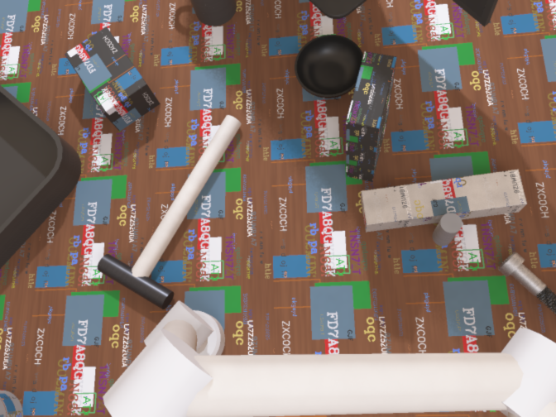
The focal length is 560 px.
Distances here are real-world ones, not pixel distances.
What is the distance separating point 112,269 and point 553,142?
618 mm

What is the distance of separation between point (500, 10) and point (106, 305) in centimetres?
70.8

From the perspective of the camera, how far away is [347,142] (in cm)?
67.1

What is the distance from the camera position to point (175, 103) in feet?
2.792

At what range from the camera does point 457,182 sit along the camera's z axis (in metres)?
0.725

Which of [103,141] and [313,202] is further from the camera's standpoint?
[103,141]

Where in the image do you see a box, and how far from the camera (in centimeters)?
[369,114], 61.7 centimeters

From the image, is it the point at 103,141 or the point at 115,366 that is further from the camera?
the point at 103,141

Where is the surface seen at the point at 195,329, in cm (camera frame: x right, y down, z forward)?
(-9.3, 13.7, 63.4)

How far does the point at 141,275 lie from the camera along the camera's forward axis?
0.754m

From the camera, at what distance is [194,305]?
75.7 cm

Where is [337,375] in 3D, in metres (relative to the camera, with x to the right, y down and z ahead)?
(0.042, 0.118, 0.400)

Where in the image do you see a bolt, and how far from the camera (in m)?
(539, 289), 0.688 m

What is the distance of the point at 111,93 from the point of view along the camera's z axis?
797 millimetres

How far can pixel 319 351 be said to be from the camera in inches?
28.37

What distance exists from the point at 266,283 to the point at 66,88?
45.0 cm

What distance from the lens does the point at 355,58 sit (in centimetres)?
82.0

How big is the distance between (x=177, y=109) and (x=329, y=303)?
36.8 cm
